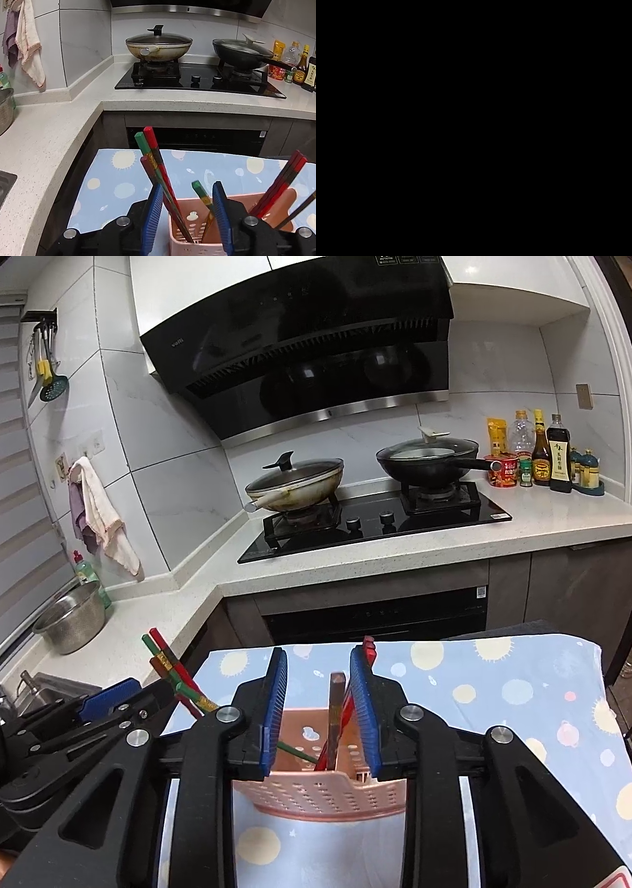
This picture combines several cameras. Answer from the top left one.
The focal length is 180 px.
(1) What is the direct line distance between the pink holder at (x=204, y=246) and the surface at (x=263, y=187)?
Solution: ~30.1 centimeters
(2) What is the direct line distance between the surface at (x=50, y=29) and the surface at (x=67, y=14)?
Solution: ~8.2 centimeters
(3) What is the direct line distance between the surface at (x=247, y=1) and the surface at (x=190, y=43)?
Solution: ~45.7 centimeters
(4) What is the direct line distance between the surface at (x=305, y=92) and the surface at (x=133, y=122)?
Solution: ~96.2 centimeters
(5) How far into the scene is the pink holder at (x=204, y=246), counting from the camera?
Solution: Approximately 15.6 centimeters.
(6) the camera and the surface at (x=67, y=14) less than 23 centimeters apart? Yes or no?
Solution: no
